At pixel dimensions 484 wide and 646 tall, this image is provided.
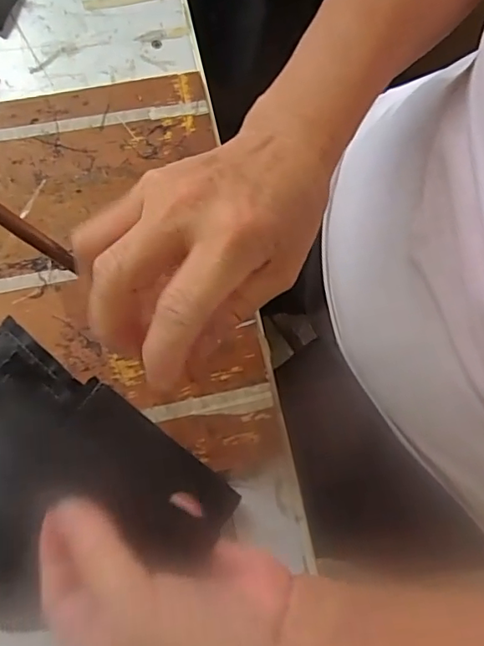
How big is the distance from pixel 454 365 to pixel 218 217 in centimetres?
18.9

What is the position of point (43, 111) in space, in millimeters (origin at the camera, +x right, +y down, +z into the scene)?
(-144, -155, 348)

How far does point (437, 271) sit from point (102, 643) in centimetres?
23.4

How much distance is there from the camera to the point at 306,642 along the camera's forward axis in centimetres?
21.2

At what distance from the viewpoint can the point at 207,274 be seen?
0.188 meters

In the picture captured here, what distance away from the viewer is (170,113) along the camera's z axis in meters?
0.361

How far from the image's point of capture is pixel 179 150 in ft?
1.179

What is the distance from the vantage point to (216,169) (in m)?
0.208

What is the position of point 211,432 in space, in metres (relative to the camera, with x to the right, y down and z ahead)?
(-0.022, 0.061, 0.348)

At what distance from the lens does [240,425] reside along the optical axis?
0.350m

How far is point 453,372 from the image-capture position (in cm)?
32.1

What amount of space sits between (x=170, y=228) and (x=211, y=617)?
138 mm

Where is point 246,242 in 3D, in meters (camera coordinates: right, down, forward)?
(0.000, -0.032, 0.191)

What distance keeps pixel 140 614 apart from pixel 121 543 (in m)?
0.025

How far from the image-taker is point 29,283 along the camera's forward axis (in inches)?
13.42

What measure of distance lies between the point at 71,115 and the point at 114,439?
22.1 cm

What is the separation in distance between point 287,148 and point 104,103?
197 millimetres

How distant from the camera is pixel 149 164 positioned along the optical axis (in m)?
0.356
